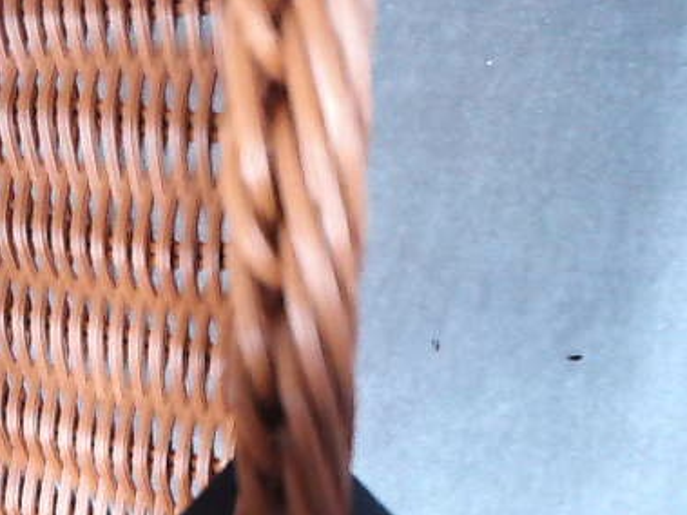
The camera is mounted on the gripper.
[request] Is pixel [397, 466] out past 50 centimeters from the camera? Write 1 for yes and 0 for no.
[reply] 0
